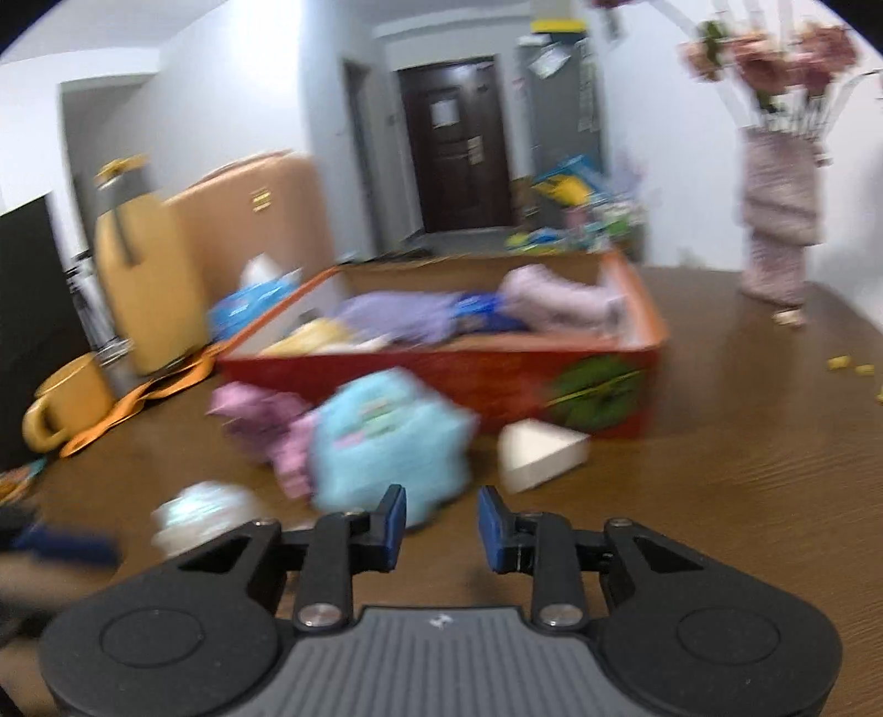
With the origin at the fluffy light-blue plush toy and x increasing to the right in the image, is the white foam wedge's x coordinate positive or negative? positive
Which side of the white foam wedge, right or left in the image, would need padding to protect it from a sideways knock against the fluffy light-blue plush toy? left
